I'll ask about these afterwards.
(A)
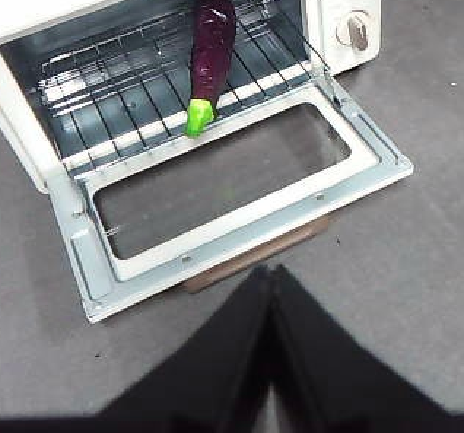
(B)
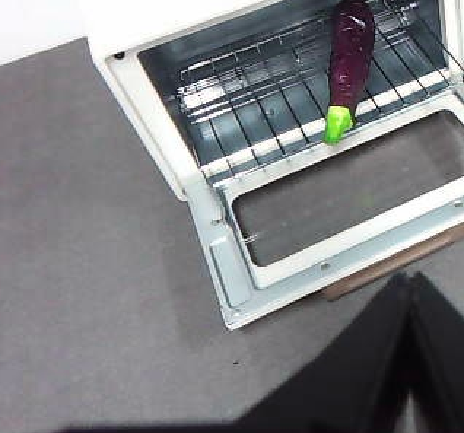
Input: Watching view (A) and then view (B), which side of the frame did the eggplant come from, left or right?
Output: Left
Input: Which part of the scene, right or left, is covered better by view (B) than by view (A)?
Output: Left
